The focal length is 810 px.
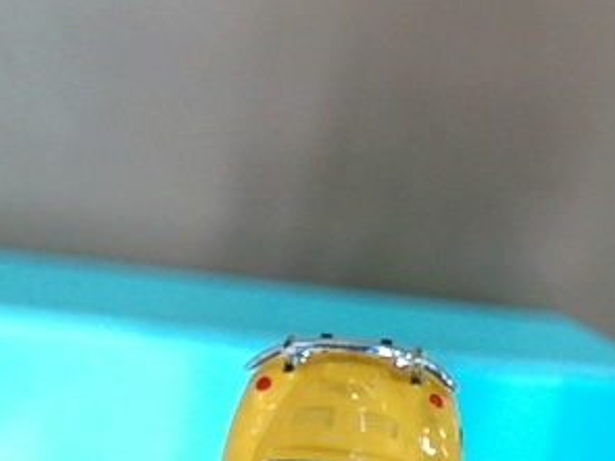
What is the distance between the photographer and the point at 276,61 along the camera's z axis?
0.34 meters

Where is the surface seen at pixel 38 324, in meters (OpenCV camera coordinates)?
(-0.078, 0.027, 0.244)

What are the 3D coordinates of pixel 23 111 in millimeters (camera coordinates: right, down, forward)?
(-111, -47, 330)

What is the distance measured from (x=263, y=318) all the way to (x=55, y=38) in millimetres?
139

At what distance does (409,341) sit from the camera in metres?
0.29

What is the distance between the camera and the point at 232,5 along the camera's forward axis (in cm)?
33.2

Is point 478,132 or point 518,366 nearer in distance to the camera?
point 518,366

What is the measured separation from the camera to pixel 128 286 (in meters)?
0.31

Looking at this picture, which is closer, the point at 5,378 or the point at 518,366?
the point at 518,366

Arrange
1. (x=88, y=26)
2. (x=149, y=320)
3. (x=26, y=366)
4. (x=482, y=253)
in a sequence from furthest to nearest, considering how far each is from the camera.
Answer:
(x=482, y=253), (x=26, y=366), (x=88, y=26), (x=149, y=320)

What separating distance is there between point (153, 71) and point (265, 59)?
4.6cm

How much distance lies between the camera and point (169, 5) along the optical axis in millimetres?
329

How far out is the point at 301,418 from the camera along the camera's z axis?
0.490 ft

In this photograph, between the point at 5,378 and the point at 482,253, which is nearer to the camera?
the point at 5,378

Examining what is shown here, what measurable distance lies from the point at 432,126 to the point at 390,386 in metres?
0.22

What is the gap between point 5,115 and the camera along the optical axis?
329 millimetres

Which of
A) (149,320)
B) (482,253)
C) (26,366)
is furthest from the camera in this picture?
(482,253)

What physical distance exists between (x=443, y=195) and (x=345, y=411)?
226 mm

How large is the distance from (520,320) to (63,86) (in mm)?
219

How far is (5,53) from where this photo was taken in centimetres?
32.4

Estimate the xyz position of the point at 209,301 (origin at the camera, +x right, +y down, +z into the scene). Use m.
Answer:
(-0.036, 0.026, 0.308)

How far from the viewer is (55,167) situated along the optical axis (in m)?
0.34
